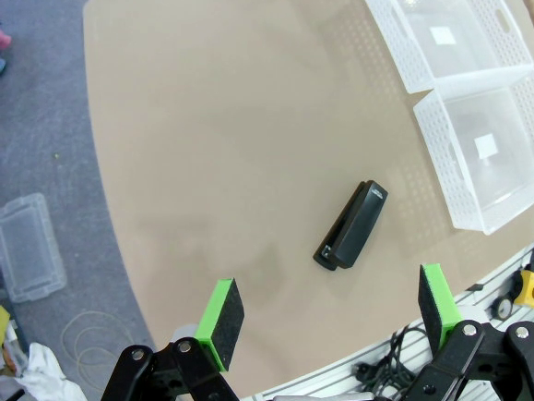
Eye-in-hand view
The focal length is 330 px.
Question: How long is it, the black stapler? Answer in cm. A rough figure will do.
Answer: approximately 12 cm

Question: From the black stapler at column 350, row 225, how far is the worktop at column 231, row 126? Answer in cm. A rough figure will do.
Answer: approximately 19 cm

